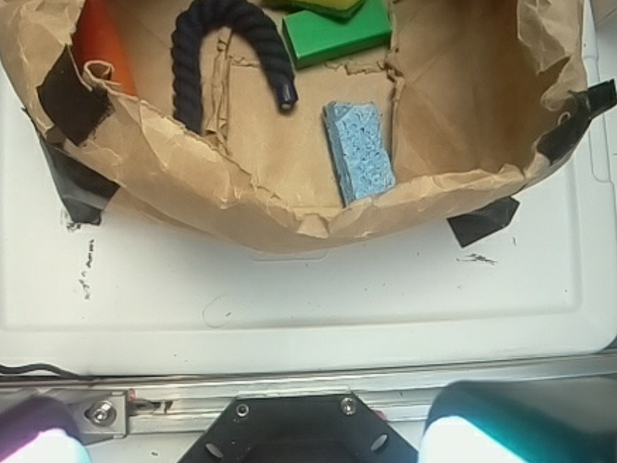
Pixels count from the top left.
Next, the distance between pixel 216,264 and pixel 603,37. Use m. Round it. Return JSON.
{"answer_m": 0.29}

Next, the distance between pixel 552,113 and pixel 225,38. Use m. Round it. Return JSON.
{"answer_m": 0.19}

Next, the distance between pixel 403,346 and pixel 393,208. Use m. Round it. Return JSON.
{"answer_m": 0.15}

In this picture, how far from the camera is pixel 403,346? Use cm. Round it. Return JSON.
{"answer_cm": 29}

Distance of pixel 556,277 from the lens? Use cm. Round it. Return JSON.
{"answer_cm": 30}

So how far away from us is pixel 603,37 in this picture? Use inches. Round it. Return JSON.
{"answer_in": 13}

